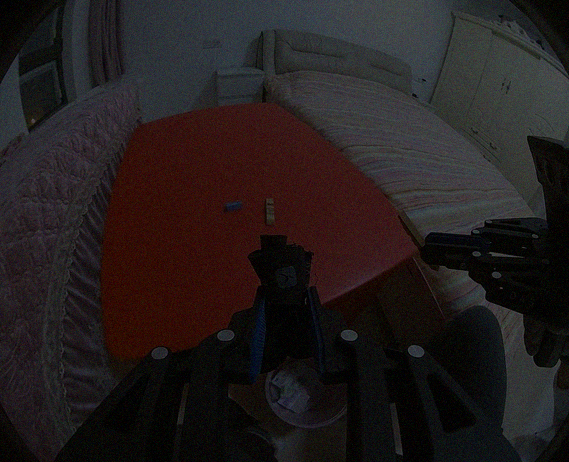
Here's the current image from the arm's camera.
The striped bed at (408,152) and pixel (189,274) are eighty-six centimetres apart.
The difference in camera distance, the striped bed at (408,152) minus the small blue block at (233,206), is thirty-nine centimetres.
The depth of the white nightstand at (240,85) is one hundred thirty centimetres.
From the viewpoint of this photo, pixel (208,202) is thirty-five centimetres away.
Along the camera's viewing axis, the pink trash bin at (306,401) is fifty-one centimetres out.
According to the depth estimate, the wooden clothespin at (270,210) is thirty-four centimetres from the camera.
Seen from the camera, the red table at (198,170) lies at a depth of forty centimetres.
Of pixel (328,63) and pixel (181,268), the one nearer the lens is pixel (181,268).
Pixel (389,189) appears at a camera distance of fifty-five centimetres.
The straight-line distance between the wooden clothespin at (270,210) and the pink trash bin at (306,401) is fifty-four centimetres.
